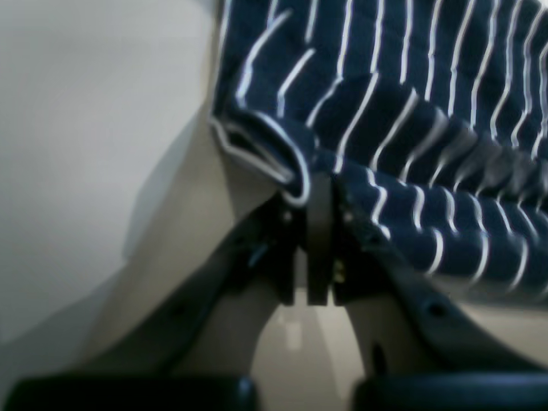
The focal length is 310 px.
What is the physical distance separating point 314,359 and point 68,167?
0.143m

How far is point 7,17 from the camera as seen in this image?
0.139m

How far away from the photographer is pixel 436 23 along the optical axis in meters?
0.204

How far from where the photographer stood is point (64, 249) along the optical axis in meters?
0.135

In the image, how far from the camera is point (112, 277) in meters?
0.138

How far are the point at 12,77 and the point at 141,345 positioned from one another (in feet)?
0.462

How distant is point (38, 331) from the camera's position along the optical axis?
13.0 cm

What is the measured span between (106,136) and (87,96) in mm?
19

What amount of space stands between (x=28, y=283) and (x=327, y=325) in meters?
0.130

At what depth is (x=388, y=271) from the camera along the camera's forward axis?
0.069 m

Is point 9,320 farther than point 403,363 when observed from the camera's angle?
Yes

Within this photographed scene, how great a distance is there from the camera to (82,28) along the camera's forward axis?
14.7 centimetres

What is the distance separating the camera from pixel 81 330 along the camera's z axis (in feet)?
0.437

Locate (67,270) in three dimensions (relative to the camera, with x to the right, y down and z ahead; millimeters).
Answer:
(-82, 26, 134)

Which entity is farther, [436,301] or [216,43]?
[216,43]

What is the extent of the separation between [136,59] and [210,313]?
0.448ft

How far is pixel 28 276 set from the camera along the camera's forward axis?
131 millimetres

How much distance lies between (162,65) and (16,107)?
0.061m

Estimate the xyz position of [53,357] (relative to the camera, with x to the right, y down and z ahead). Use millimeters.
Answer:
(-85, 60, 130)

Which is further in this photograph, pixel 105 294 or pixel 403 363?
pixel 105 294

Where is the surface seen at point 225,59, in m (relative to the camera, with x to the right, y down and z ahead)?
(-0.023, -0.072, 0.158)
